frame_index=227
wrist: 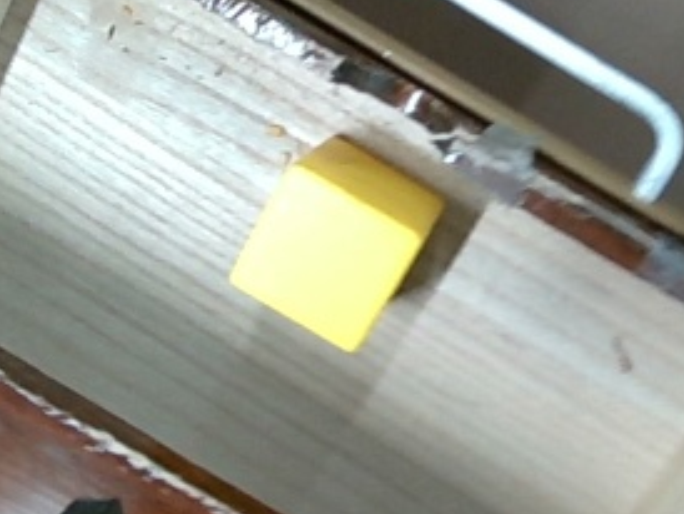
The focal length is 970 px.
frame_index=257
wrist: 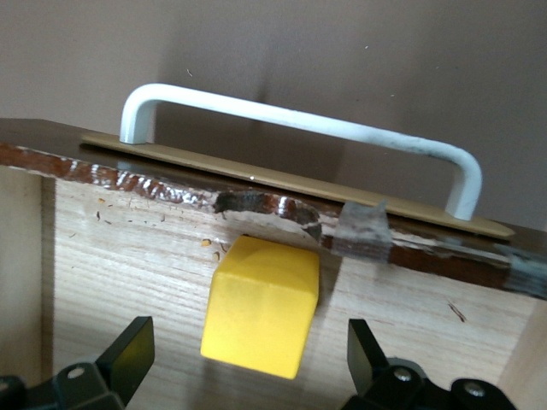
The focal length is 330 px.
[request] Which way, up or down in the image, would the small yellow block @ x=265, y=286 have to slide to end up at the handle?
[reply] up
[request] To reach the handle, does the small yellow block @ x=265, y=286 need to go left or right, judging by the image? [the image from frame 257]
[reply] left
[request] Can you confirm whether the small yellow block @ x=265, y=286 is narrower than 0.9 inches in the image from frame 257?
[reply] no
